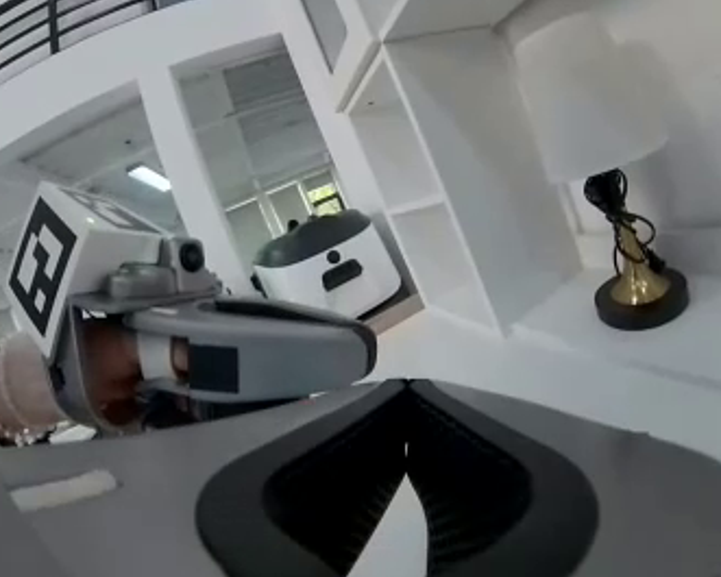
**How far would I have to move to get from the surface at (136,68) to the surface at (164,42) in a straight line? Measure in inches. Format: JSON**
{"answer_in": 10.0}

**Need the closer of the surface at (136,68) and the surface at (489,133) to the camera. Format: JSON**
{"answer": "surface at (489,133)"}

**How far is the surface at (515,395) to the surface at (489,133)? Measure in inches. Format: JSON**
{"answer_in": 15.4}

